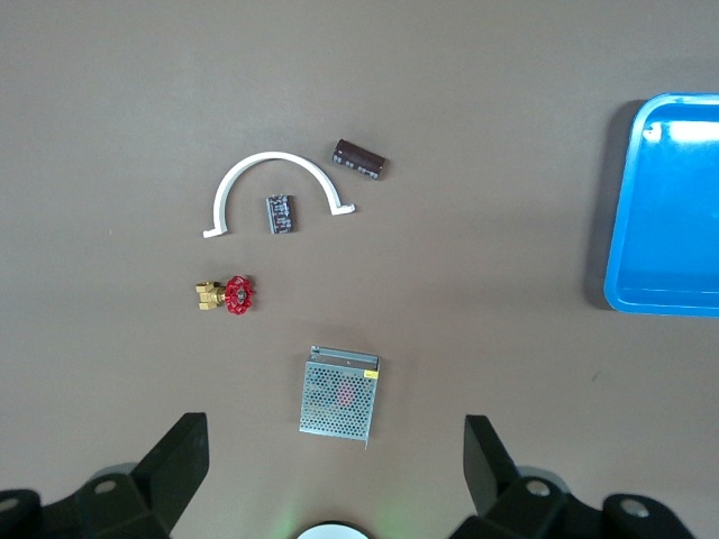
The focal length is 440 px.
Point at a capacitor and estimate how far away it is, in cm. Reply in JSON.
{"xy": [360, 157], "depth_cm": 53.3}
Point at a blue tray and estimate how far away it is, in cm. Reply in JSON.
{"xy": [620, 225], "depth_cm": 51.3}
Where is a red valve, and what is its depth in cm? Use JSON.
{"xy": [230, 294], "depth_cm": 57.2}
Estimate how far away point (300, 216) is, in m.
0.579
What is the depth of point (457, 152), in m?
0.548
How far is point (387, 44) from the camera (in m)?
0.522
